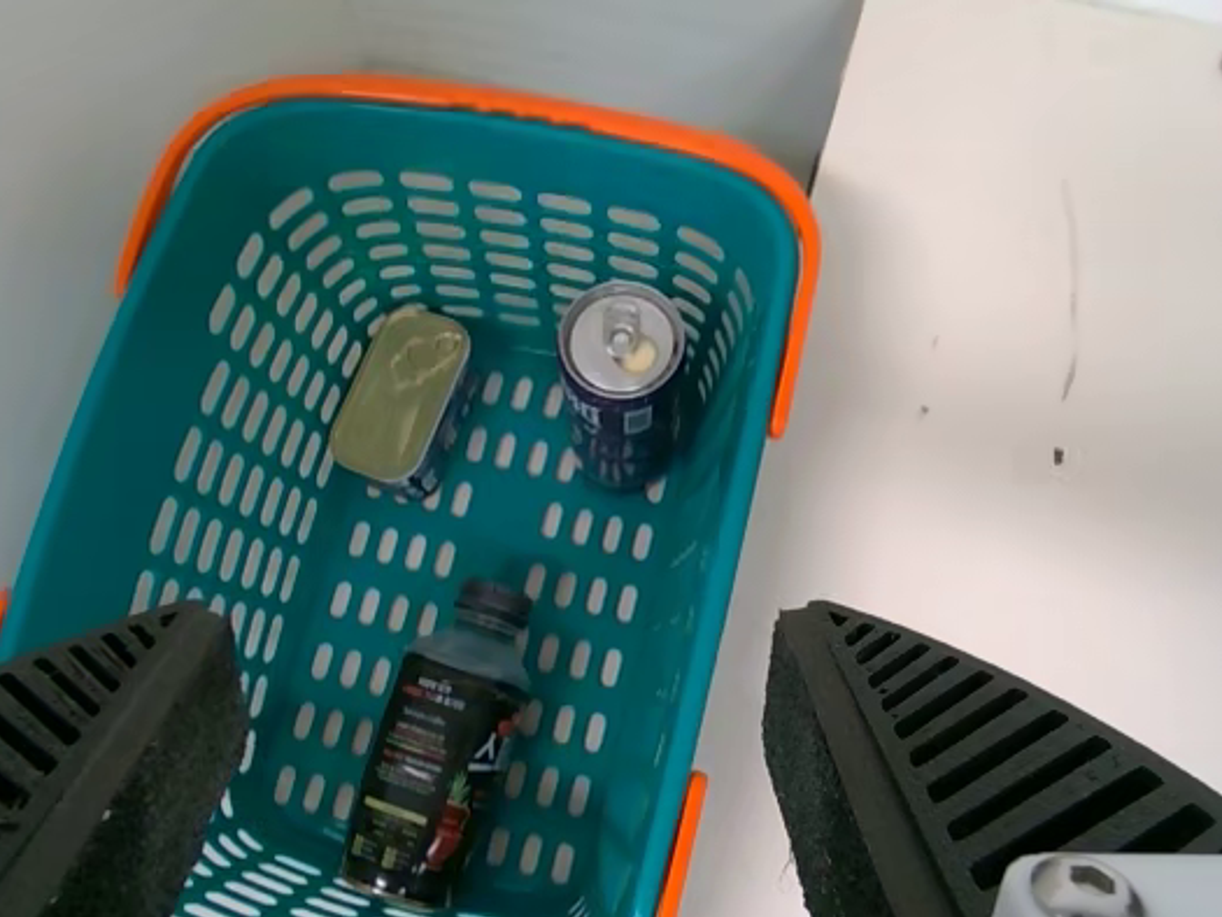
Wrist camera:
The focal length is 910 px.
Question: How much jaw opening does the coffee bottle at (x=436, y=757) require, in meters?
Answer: Somewhere near 0.062 m.

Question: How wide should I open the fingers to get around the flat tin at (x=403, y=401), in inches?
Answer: The flat tin at (x=403, y=401): about 2.3 in.

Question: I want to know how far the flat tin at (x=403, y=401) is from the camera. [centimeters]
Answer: The flat tin at (x=403, y=401) sits about 50.3 cm away.

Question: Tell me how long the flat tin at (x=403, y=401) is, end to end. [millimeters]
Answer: It comes to about 101 mm.

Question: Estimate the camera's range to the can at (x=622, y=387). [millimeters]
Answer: About 385 mm.

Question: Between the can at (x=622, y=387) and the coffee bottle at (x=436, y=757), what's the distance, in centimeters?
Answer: roughly 19.9 cm

